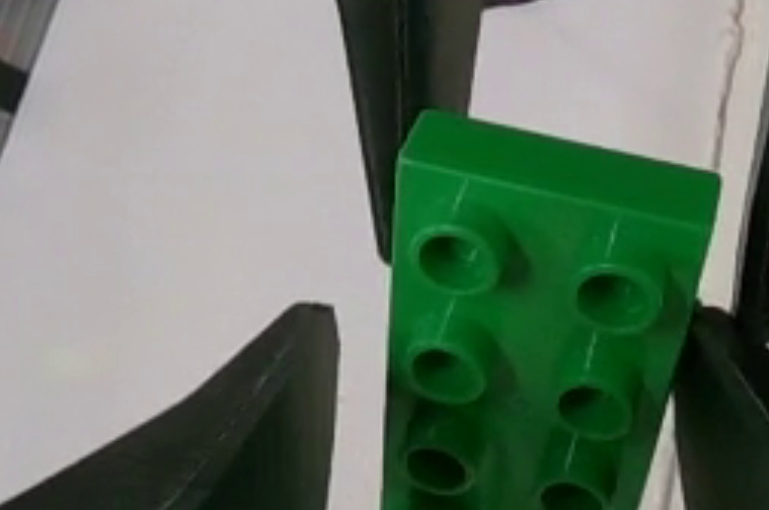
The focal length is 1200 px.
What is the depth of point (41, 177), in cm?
69.9
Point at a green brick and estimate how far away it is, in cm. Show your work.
Location: (548, 256)
Opposite edges: (389, 333), (667, 396)
Size in pixels = √((667 − 389)² + (396 − 333)²) = 285 px
Actual size ≈ 3.0 cm
Depth = focal length × actual size ÷ size in pixels = 1200 × 3.0 ÷ 285 = 12.6 cm
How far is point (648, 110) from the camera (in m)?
0.44
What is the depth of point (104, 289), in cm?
61.1
